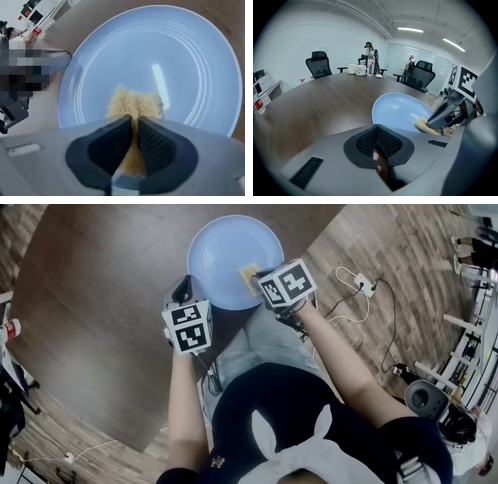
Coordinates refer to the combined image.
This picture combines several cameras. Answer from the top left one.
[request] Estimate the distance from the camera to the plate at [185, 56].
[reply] 11.2 cm
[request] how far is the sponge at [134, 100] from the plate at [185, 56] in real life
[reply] 8.8 cm
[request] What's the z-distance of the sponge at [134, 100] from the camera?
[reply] 13.2 cm
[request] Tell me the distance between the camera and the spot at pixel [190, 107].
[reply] 10.2 cm
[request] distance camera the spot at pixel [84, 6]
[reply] 37.3 cm
